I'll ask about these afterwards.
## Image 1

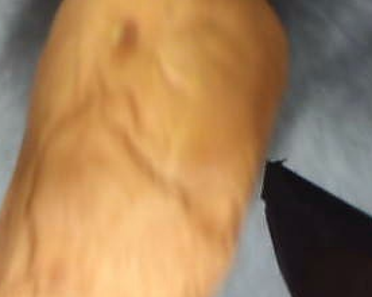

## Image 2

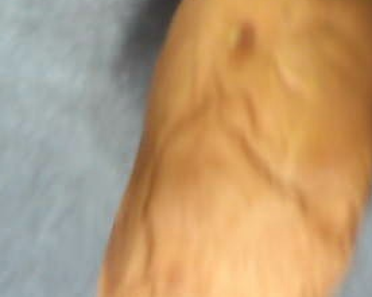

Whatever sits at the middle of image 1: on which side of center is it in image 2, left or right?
Right

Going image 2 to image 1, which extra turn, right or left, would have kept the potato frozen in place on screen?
Left

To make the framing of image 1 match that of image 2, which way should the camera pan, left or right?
Left

